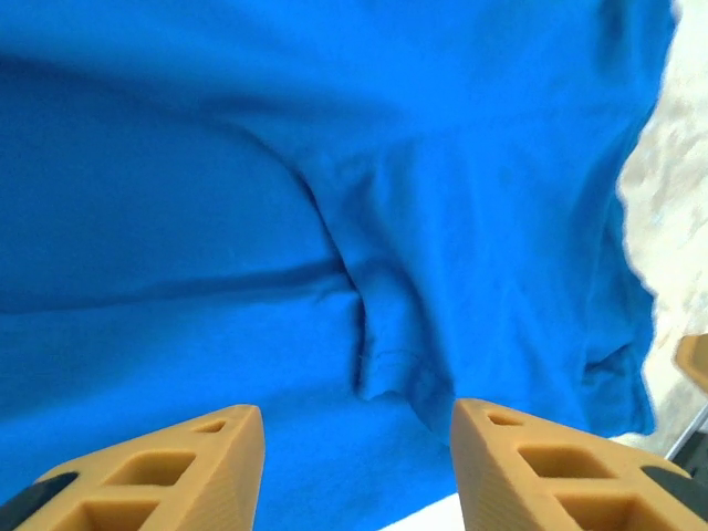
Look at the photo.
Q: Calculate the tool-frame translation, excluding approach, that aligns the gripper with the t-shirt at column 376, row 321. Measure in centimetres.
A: right 0.9 cm, down 2.1 cm
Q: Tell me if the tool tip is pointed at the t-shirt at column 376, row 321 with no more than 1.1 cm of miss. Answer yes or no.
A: no
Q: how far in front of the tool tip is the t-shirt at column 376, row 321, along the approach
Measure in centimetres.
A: 7.0 cm
